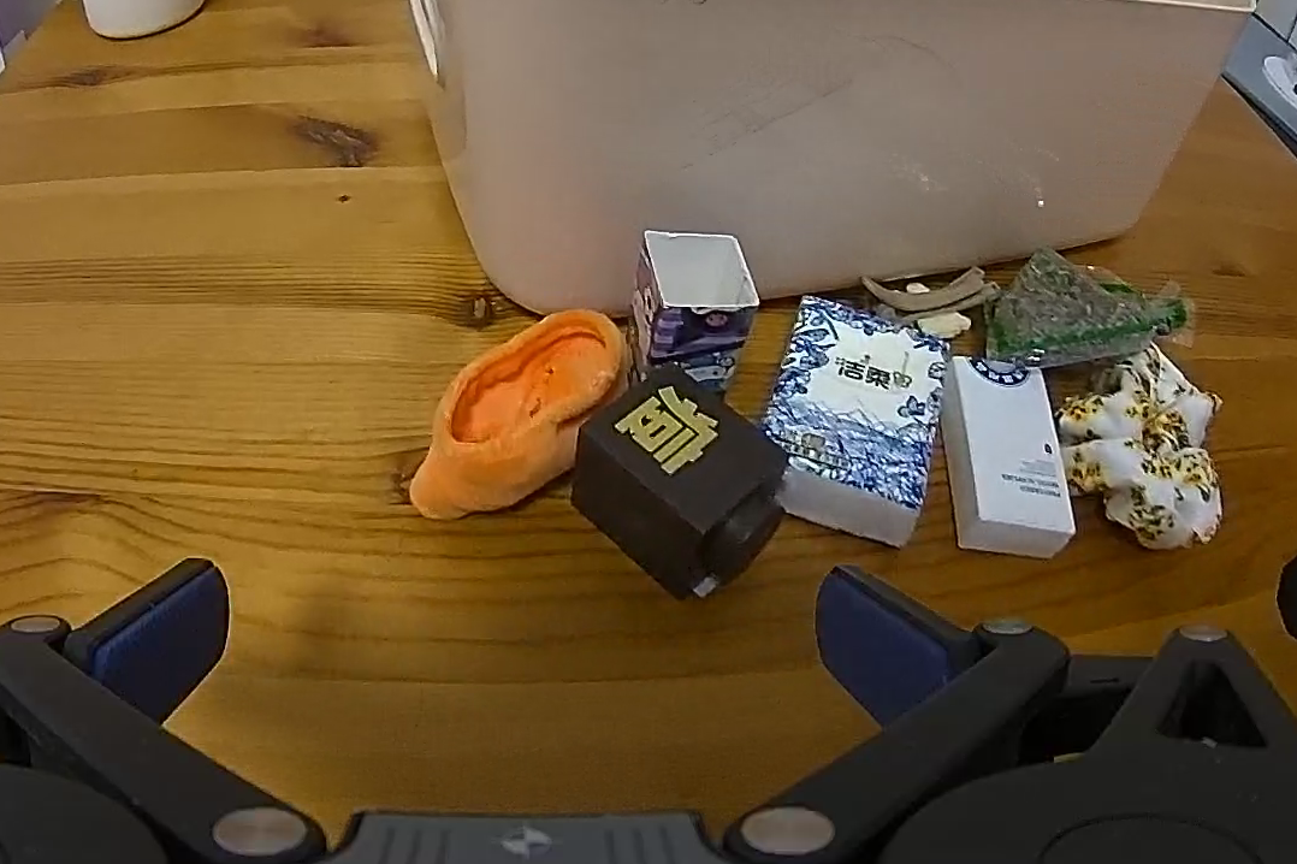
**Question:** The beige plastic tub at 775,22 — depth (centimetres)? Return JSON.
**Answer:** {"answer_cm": 18.4}

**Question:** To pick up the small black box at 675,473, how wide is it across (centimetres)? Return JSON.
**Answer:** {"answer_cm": 4.9}

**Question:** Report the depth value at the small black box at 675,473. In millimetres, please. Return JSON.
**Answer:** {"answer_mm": 194}

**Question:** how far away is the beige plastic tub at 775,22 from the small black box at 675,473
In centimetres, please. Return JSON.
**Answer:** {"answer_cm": 10.3}

